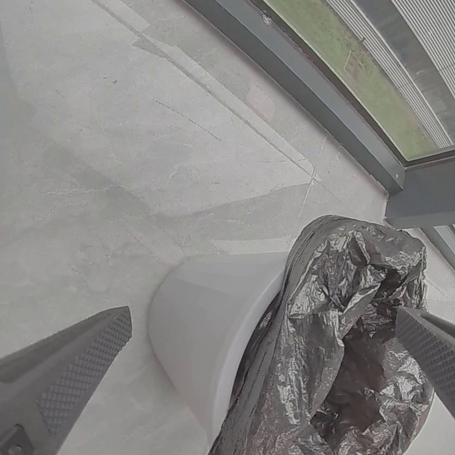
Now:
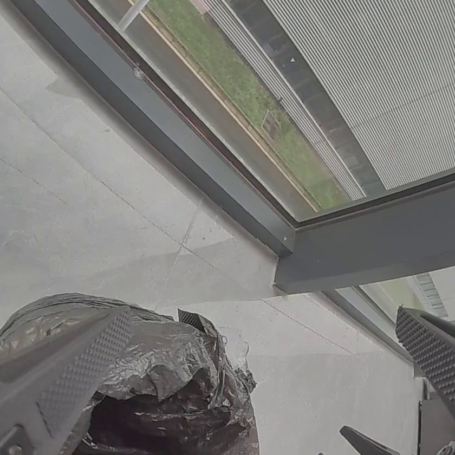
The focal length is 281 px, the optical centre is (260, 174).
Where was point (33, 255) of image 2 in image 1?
[196, 185]
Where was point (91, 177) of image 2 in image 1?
[236, 116]
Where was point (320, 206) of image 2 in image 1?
[430, 146]
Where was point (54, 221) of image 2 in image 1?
[211, 155]
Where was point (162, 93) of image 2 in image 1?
[288, 39]
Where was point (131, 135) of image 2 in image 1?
[264, 78]
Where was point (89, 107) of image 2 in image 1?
[225, 54]
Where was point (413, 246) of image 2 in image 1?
out of view
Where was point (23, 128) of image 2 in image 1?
[173, 74]
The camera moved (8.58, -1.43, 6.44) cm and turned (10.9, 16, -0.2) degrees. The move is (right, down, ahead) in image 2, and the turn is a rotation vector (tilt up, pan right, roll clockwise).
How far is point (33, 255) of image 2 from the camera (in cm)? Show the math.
In image 1: (196, 185)
Lens distortion: too large to triangulate
Depth ≈ 28.9 cm
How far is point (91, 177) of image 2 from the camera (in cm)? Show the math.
In image 1: (236, 116)
Lens distortion: too large to triangulate
Depth ≈ 39.0 cm
